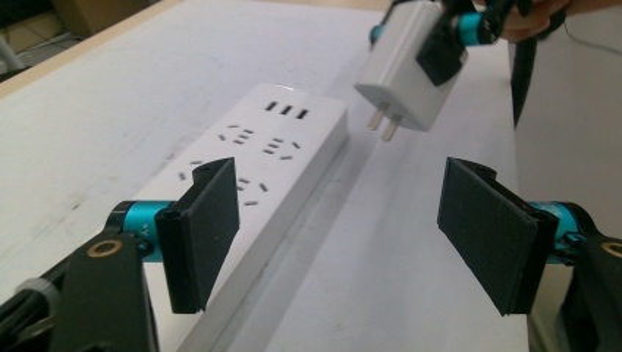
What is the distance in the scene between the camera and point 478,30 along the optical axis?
0.142m

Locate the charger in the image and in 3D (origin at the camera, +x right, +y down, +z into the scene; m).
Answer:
[407,72], at (0.046, -0.050, 0.153)

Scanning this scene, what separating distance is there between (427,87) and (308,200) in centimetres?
10.9

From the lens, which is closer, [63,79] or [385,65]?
[385,65]

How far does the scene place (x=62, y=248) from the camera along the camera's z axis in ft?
0.677

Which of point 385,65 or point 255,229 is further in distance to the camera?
point 255,229

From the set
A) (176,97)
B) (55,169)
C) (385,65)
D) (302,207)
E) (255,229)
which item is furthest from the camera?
(176,97)

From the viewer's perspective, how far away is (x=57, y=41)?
6.457 feet

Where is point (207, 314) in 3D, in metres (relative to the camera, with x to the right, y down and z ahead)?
(-0.049, 0.065, 0.149)

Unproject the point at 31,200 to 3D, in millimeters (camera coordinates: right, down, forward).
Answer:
(-210, 18, 237)

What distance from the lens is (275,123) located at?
0.787 ft

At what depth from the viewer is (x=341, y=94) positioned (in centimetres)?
31.9

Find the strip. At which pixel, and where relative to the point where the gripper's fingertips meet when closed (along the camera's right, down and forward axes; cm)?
[257, 169], offset (-4.4, -1.2, 9.3)

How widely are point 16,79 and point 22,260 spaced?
30.2 centimetres

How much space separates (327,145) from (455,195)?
13.7 cm

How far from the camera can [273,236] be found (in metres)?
0.191

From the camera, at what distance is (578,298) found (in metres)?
0.067

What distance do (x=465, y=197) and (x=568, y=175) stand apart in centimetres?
116.6

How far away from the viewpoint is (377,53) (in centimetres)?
16.0
